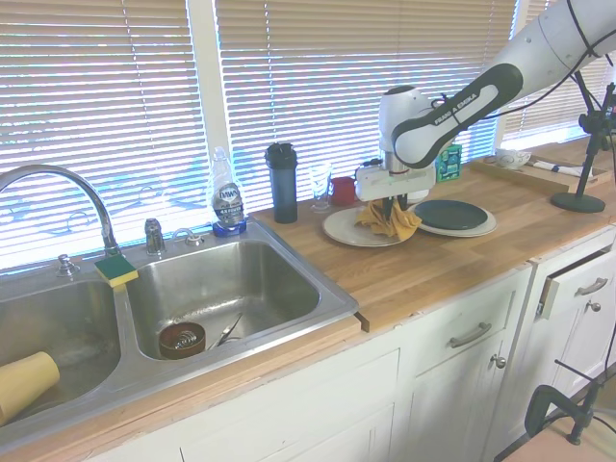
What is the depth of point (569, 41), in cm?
57.0
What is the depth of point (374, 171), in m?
0.905
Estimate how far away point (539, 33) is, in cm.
59.5
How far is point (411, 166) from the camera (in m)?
0.766
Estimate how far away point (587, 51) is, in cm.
57.2
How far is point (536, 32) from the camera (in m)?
0.599
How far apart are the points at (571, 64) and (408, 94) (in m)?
0.288
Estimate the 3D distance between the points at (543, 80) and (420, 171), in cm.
34.6
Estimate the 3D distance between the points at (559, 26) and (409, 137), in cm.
27.3
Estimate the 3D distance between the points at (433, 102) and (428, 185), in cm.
22.2
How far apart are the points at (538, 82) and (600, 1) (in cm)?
12.2
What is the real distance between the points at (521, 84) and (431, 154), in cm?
18.1
